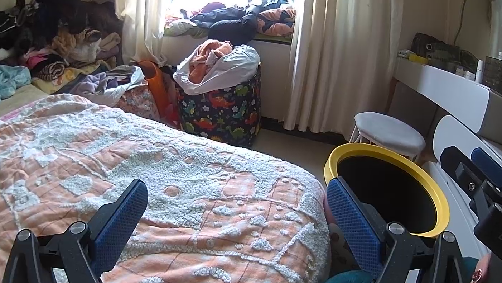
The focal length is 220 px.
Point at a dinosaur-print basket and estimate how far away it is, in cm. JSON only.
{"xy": [223, 115], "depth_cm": 118.6}
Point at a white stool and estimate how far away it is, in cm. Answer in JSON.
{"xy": [385, 131], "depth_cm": 70.7}
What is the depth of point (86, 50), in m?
1.268
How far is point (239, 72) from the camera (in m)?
1.107
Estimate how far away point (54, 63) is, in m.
1.097
